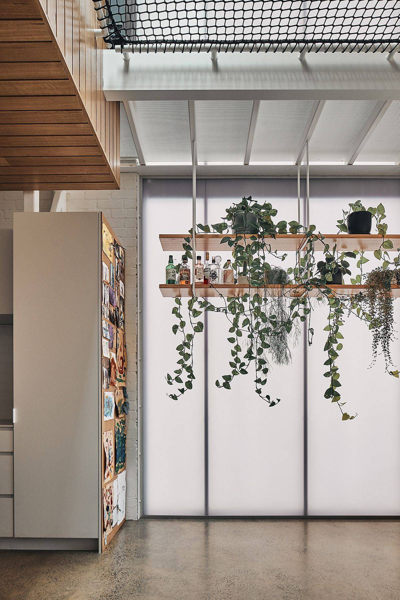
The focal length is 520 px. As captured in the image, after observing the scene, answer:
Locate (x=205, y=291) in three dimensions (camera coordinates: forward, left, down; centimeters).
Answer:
(342, -4, -6)

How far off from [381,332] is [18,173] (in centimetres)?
248

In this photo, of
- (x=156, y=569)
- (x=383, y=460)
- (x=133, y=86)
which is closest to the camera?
(x=133, y=86)

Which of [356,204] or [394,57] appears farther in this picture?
[356,204]

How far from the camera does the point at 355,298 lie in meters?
3.23

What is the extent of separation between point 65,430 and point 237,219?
5.76 ft

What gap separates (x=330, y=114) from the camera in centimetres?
329

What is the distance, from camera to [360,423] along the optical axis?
4.25 meters

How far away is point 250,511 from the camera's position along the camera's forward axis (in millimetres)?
4188

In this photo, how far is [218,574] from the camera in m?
3.05

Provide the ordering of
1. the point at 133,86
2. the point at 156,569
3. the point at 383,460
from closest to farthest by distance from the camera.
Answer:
1. the point at 133,86
2. the point at 156,569
3. the point at 383,460

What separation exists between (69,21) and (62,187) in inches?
57.0

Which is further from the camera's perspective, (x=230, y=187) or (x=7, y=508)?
(x=230, y=187)

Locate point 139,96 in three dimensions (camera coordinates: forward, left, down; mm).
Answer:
(2721, 320, -1068)

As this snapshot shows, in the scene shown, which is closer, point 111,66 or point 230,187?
point 111,66

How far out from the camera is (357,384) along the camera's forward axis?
4.29 meters

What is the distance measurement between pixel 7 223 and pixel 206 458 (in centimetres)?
253

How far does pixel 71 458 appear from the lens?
11.0ft

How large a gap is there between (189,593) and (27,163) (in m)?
2.50

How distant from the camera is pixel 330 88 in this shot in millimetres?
2688

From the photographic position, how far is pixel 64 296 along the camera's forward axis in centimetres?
346

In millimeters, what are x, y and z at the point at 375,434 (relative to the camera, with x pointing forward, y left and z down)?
(4246, -1440, 1106)

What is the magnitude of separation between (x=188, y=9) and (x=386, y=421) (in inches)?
133
